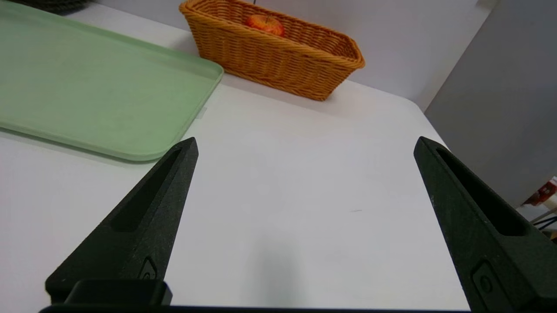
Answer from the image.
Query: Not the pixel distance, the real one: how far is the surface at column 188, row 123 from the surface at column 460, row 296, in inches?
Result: 12.5 inches
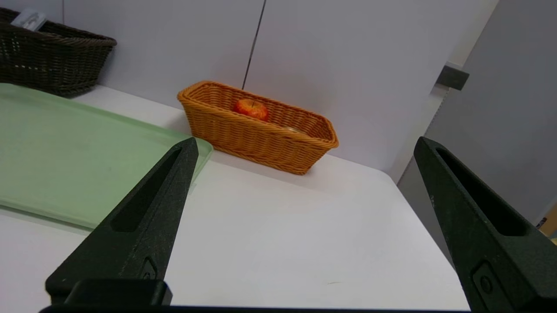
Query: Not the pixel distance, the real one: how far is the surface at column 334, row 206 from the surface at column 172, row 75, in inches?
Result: 18.1 inches
